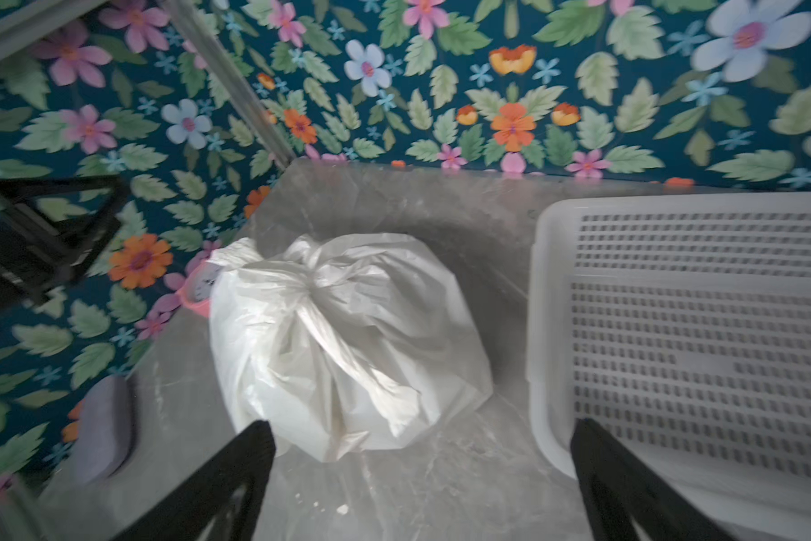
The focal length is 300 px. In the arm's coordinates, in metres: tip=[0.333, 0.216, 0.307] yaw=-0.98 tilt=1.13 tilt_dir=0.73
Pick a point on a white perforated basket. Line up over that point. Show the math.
White perforated basket: at (681, 322)
Going straight down, the gripper lands at: (494, 490)
Gap right in the picture ≈ 0.232 m
Gap up in the picture ≈ 0.144 m
Picture right, in the arm's axes = (cos(yaw), sin(yaw)) = (cos(-0.98), sin(-0.98)) = (0.557, -0.830)
Picture up, in the arm's axes = (-sin(yaw), cos(yaw)) = (0.830, 0.557)
Move = gap right × picture right + gap up × picture up = 0.232 × (0.557, -0.830) + 0.144 × (0.830, 0.557) = (0.249, -0.112) m
Target = tip + move = (0.333, 0.216) + (0.249, -0.112) = (0.582, 0.104) m
Length of the move = √(0.249² + (-0.112)²) = 0.273 m
Lined up already (within 0.02 m)? 0.273 ≥ 0.02, so no
